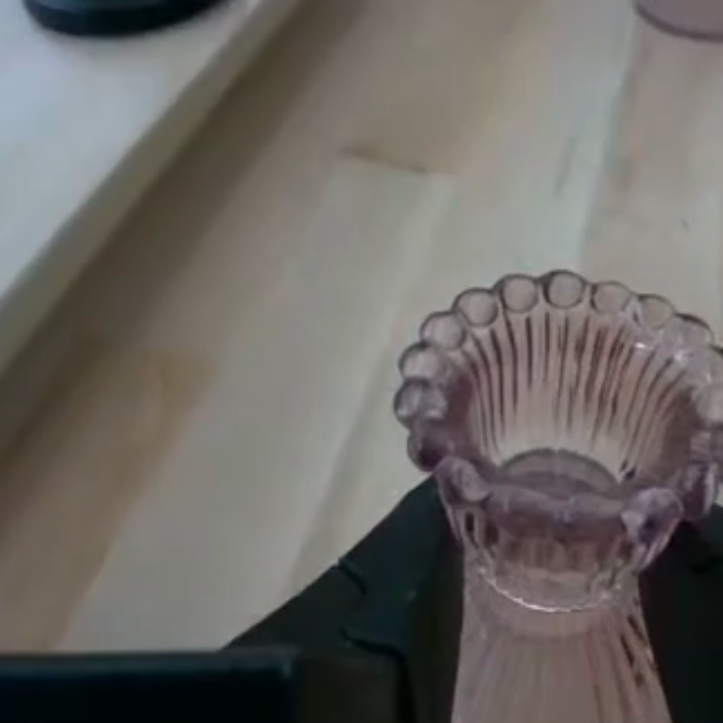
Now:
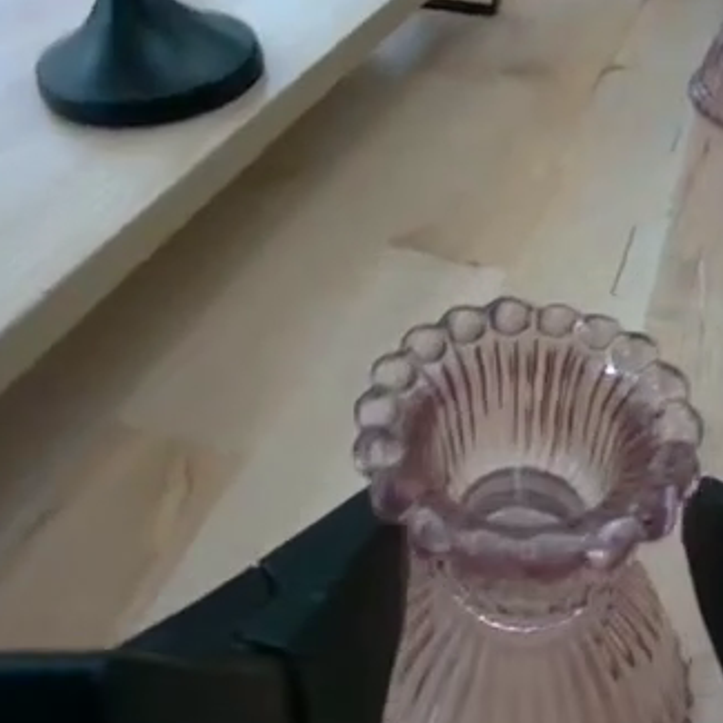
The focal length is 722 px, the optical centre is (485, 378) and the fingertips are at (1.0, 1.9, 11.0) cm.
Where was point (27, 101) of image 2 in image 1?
[11, 10]
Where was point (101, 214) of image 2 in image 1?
[93, 125]
